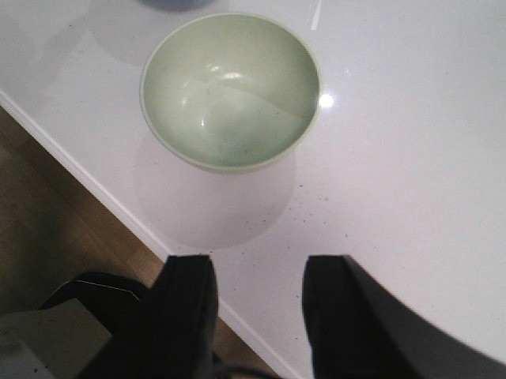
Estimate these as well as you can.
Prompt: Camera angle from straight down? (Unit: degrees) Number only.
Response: 19

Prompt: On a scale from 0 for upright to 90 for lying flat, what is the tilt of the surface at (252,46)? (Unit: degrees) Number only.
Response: 24

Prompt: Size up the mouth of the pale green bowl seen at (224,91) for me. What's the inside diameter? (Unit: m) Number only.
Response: 0.122

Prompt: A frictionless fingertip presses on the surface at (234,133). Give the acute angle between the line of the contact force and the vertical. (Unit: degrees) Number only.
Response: 10

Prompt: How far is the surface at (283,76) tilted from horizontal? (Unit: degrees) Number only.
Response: 61

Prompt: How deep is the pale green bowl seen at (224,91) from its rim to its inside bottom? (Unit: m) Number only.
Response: 0.055

